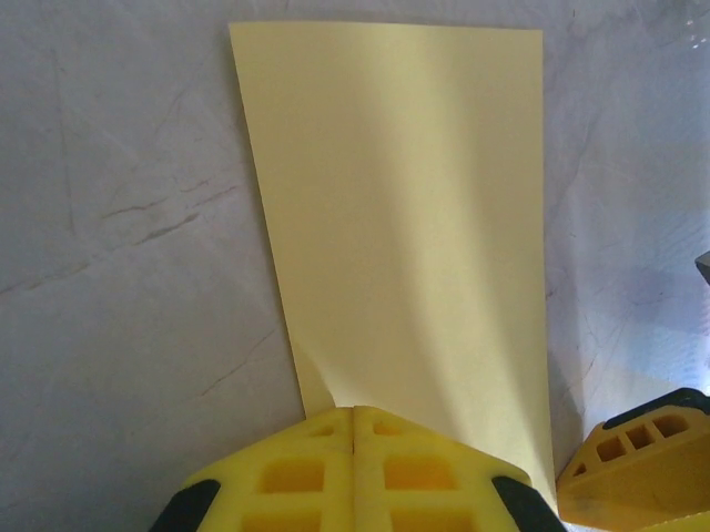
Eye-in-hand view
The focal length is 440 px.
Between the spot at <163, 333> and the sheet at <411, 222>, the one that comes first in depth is the spot at <163, 333>.
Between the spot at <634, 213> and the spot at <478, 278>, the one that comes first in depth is the spot at <478, 278>.
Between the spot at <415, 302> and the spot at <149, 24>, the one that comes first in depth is the spot at <149, 24>.
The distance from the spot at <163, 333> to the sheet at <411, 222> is 57 millimeters.
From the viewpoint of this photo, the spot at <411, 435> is 77 millimeters away.
